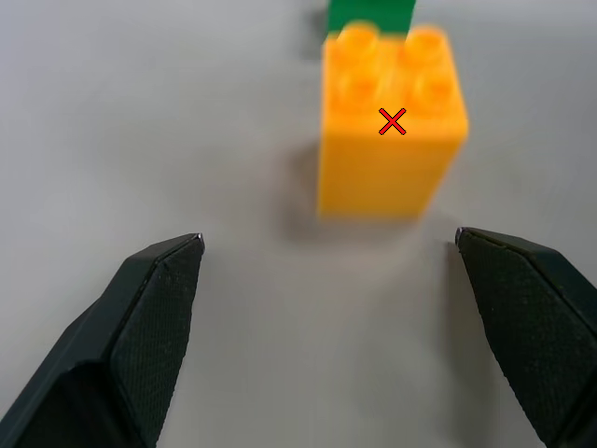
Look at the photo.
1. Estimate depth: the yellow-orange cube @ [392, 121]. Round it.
0.08 meters
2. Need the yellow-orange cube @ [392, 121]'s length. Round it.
0.05 meters
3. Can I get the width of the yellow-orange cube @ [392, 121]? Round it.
0.03 meters
